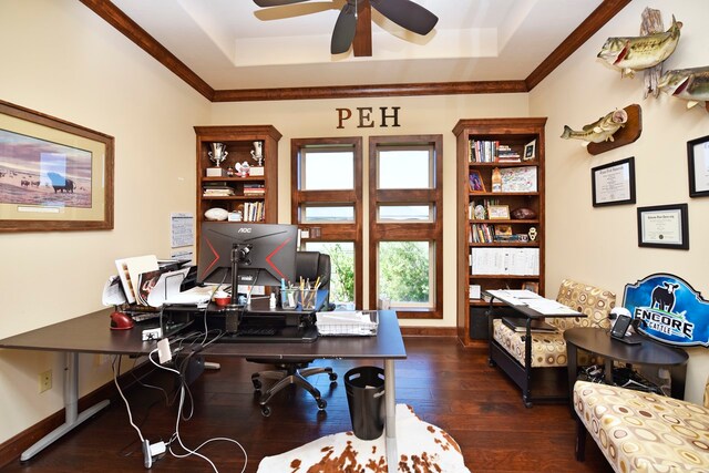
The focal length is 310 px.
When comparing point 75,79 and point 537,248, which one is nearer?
point 75,79

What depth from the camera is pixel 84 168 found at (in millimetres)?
2014

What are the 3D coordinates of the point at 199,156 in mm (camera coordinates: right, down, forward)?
(-1680, -867, 3320)

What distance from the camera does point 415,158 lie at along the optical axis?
3.58 m

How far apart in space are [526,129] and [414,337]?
2.48 meters

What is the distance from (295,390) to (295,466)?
78cm

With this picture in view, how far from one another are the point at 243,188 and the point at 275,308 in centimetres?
224

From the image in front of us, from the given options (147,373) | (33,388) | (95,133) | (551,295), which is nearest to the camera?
(33,388)

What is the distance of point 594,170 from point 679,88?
0.89m

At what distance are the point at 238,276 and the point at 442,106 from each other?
2.94 m

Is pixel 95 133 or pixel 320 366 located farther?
pixel 320 366

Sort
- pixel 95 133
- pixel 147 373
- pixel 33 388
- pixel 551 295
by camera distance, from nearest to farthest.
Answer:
pixel 33 388
pixel 95 133
pixel 147 373
pixel 551 295

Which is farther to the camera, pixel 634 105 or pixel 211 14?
pixel 211 14

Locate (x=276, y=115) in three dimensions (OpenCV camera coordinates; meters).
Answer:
(-0.91, -1.41, 3.57)

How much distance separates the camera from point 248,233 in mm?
1623

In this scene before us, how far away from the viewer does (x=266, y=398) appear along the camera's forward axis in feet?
6.65

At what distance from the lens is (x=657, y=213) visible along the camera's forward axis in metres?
1.86

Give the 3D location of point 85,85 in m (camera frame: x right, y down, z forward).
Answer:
(-1.79, -1.01, 2.04)

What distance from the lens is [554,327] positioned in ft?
8.05

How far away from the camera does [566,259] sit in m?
2.76

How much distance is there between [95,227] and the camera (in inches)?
81.5

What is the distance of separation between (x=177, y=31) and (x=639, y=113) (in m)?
3.44

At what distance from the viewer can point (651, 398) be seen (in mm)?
1441
